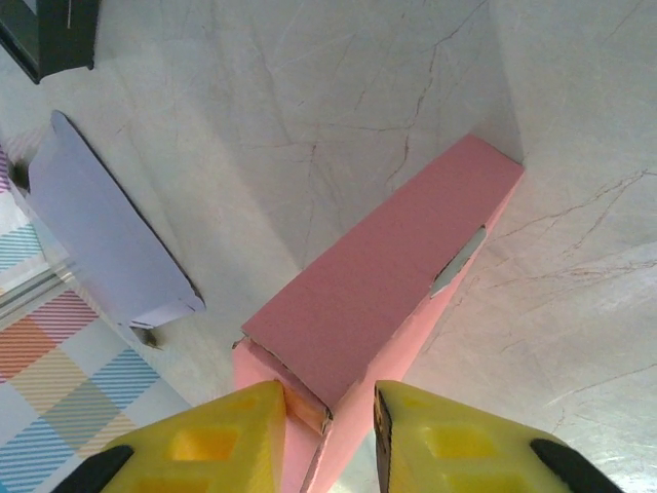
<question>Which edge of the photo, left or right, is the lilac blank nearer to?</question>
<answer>left</answer>
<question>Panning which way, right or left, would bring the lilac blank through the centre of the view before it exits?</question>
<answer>left</answer>
